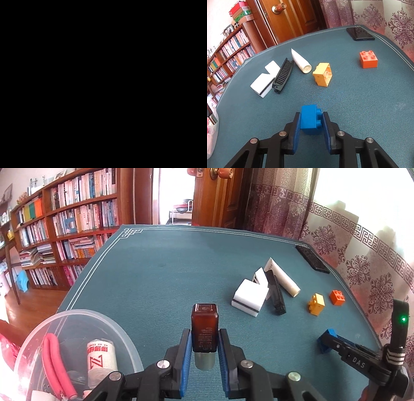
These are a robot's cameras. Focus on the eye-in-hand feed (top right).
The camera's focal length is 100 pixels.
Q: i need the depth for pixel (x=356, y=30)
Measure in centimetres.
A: Roughly 31.8 centimetres from the viewpoint.
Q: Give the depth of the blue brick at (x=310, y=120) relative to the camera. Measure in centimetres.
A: I'd estimate 10.4 centimetres.
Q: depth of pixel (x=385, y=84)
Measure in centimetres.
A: I'd say 12.9 centimetres.
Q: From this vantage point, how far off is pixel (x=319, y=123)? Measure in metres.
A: Estimated at 0.103 metres.
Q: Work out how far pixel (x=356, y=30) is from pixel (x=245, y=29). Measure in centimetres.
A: Around 107.2 centimetres.
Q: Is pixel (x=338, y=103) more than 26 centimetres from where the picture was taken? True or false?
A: False.
